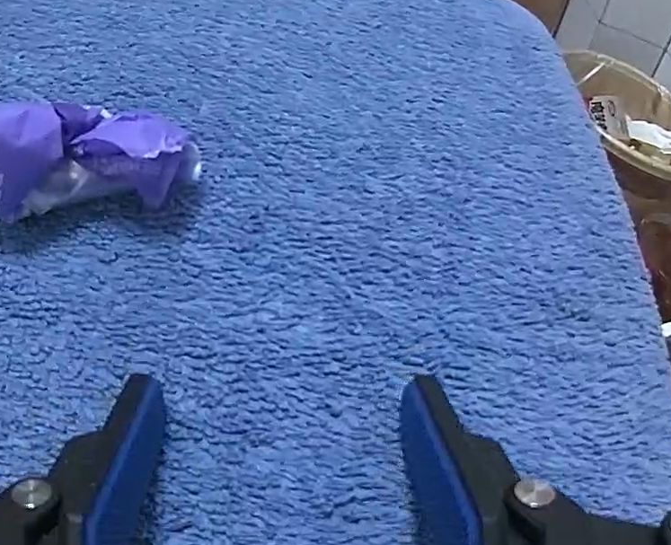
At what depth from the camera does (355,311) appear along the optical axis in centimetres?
14.7

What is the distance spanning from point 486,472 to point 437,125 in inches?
5.90

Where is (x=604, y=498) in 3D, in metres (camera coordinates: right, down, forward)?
(0.070, 0.059, 0.122)

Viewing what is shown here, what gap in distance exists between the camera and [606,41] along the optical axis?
0.823 m

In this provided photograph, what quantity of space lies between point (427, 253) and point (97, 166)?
0.099 m

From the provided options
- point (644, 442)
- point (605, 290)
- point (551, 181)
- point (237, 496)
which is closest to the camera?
point (237, 496)

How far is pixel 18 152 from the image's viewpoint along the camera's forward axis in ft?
0.407

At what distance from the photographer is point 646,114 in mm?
745

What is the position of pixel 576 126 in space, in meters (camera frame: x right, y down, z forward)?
(0.111, -0.065, 0.228)

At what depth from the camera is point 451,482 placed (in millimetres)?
89

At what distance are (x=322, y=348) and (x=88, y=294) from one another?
6.4cm

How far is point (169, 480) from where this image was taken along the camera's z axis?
0.364 feet

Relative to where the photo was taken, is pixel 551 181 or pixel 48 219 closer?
pixel 48 219

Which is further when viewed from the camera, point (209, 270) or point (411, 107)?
point (411, 107)

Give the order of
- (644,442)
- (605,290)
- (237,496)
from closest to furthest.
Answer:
(237,496)
(644,442)
(605,290)

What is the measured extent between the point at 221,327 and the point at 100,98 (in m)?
0.112

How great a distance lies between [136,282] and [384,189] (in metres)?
0.085

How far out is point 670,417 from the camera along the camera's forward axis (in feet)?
0.456

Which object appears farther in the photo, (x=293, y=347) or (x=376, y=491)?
(x=293, y=347)

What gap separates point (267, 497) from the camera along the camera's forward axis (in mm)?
113

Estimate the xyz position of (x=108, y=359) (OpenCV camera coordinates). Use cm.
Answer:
(-5.5, 2.2, 12.6)

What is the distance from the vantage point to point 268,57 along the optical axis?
0.222 metres

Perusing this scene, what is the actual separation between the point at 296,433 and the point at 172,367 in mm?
34
